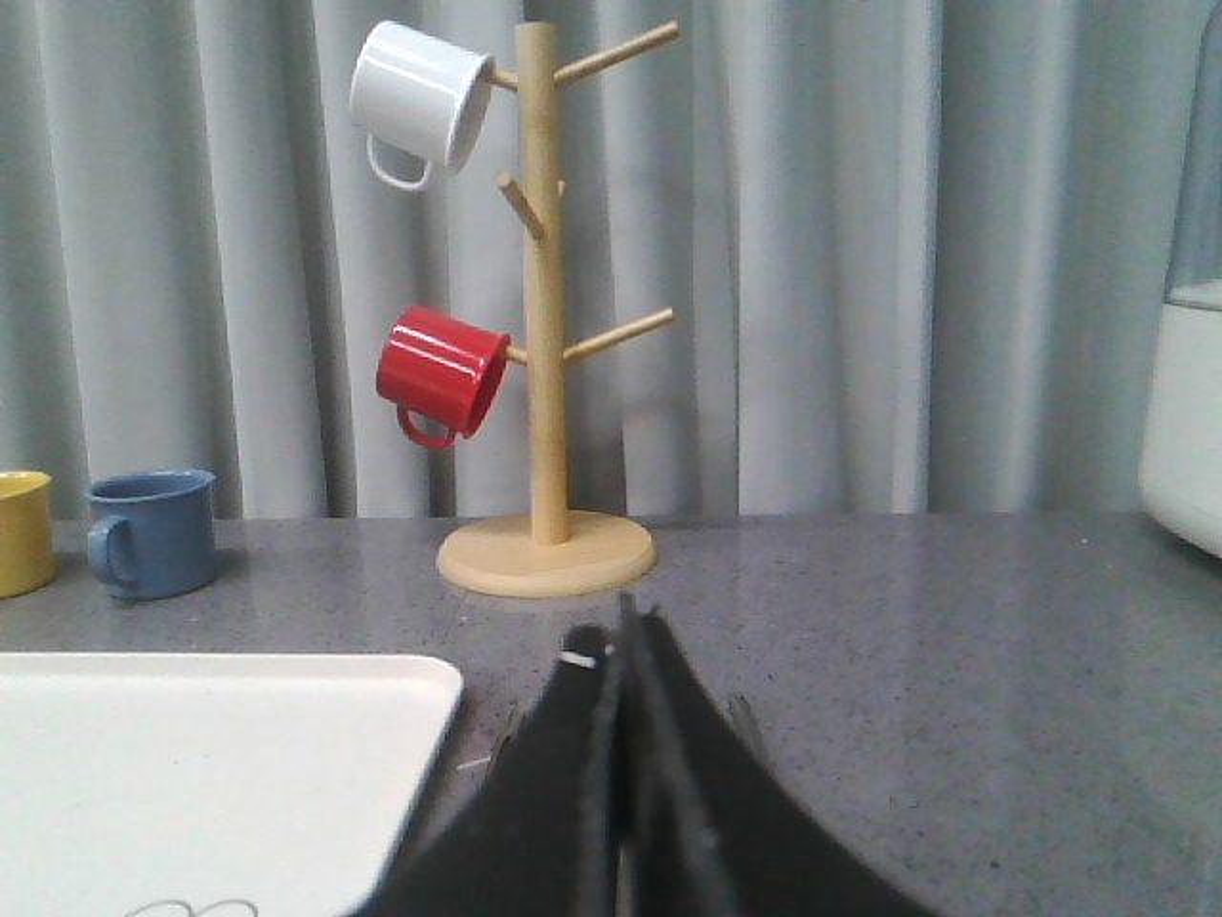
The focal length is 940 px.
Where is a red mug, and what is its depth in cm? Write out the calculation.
Location: (440, 373)
Opposite edges: (379, 361), (493, 400)
Span in pixels = sqrt((493 - 379)^2 + (400 - 361)^2) = 120 px
True span: about 7.8 cm
Depth = focal length * true span / span in pixels = 940 * 7.8 / 120 = 61.1 cm
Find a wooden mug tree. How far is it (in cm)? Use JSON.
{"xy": [547, 383], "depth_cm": 61.4}
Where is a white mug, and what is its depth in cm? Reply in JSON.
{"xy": [421, 96], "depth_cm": 53.9}
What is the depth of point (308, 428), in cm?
72.8
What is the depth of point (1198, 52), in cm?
63.9
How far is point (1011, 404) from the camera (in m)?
0.71
